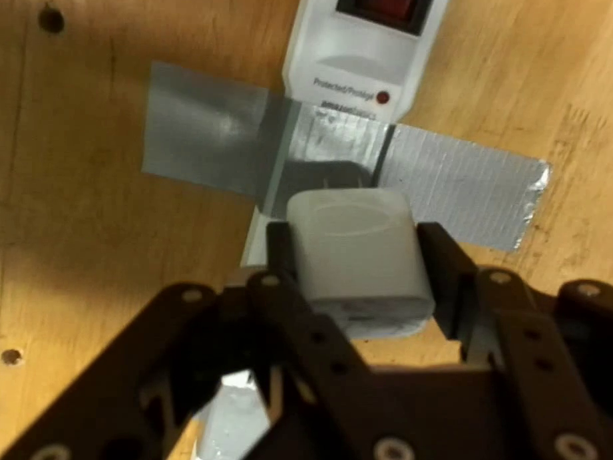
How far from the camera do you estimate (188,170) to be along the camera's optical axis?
0.217 m

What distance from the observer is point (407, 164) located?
0.231 meters

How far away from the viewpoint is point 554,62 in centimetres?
22.4

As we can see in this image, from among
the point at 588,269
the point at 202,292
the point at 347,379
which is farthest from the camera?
the point at 588,269

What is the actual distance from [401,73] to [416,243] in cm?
6.9

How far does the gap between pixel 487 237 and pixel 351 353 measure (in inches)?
7.21

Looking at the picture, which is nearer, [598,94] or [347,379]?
[347,379]

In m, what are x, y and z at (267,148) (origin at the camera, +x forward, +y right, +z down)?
(0.218, -0.017, -0.037)

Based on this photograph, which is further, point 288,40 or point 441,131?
point 441,131

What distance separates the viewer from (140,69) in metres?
0.199

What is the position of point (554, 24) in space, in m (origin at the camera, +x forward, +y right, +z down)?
(0.218, 0.106, -0.089)

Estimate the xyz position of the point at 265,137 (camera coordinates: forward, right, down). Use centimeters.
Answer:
(21.6, -1.8, -4.1)

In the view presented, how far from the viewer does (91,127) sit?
0.204 meters

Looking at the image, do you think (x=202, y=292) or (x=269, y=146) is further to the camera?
(x=269, y=146)

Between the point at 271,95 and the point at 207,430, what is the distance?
0.158 m

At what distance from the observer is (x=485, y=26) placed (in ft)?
0.701

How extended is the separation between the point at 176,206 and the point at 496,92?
153 millimetres

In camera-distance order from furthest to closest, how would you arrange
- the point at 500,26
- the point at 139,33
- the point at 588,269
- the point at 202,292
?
the point at 588,269 → the point at 500,26 → the point at 139,33 → the point at 202,292

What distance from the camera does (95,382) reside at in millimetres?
85

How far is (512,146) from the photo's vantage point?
23.5cm

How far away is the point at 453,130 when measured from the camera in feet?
0.748

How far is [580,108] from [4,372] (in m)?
0.306

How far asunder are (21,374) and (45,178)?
0.346ft
